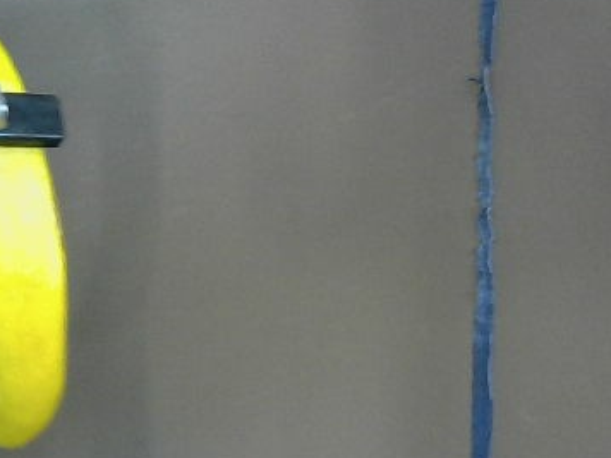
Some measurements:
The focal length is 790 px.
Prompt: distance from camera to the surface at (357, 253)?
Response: Approximately 408mm.

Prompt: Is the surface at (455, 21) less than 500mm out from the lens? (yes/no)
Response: Yes.

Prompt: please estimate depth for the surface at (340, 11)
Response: Approximately 422mm.

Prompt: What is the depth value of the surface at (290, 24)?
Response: Approximately 437mm.

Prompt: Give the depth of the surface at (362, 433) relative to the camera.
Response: Approximately 399mm.

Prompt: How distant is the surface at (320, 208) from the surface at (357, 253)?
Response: Approximately 33mm.

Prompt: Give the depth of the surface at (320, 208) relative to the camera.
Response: Approximately 420mm.

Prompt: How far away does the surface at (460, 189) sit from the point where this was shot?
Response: Approximately 382mm.

